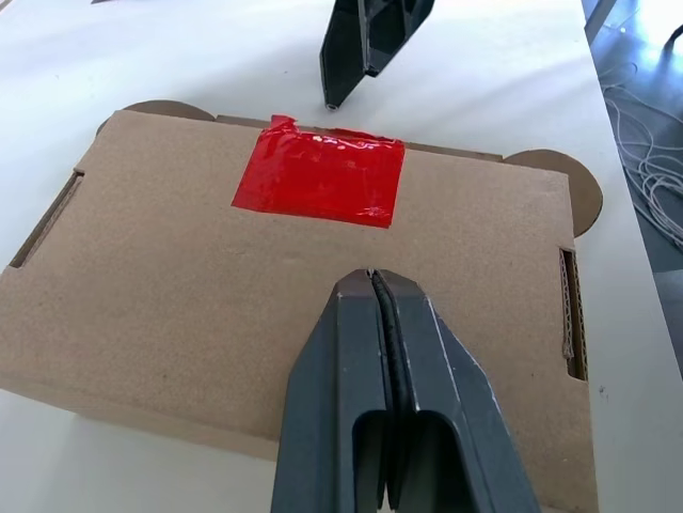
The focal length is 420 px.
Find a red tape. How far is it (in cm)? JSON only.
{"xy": [337, 175], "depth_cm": 12.6}
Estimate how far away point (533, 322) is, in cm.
9.9
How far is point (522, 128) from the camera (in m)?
0.240
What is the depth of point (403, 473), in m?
0.063
